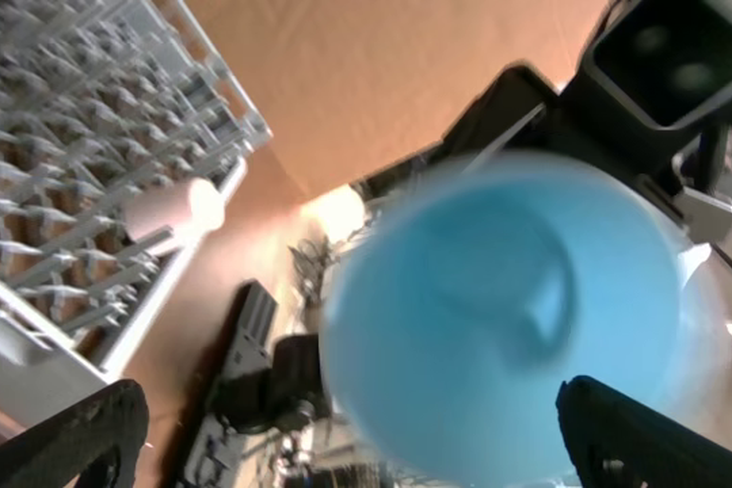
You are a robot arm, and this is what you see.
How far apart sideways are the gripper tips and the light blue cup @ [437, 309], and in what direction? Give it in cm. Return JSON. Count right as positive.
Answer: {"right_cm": 2.7}
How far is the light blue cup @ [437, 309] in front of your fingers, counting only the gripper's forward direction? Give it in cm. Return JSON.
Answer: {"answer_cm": 4.7}
